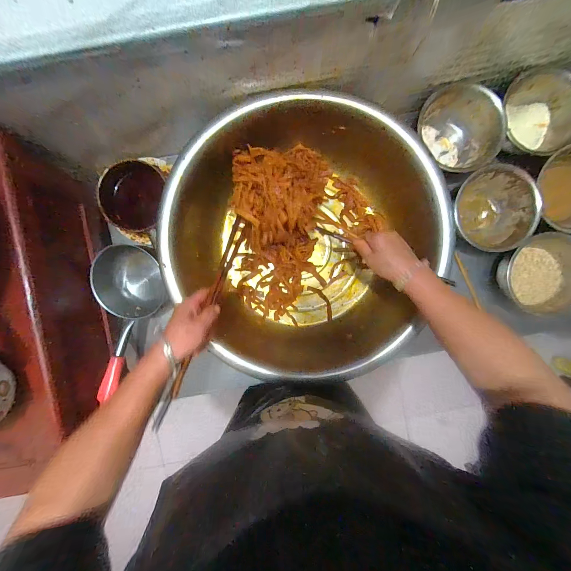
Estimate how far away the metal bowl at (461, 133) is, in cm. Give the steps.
Edges: (461, 82), (461, 173)
Real size ≈ 20.5 cm
Size in pixels = 173 - 82 = 91 px
Focal length ≈ 270 px
Depth = focal length * real size / size in pixels = 270 * 20.5 / 91 = 60.8 cm
